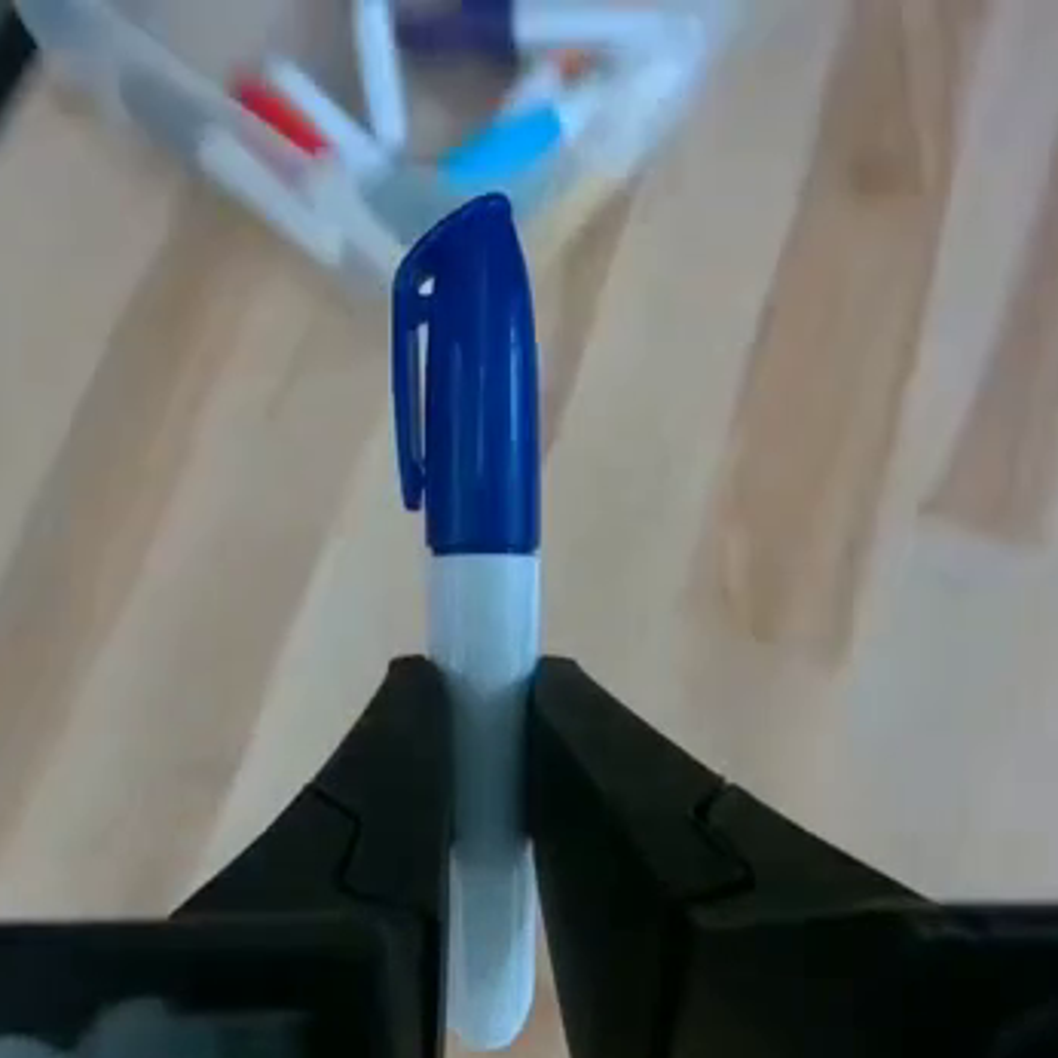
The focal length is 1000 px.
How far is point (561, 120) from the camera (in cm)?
26.5
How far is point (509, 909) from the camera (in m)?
0.103
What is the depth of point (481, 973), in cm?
10.3
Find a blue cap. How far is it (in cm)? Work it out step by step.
Location: (469, 469)
Edge pixels: (461, 209), (469, 552)
Size in pixels = √((469 - 461)² + (552 - 209)²) = 343 px
Actual size ≈ 3.8 cm
Depth = focal length × actual size / size in pixels = 1000 × 3.8 / 343 = 11.1 cm
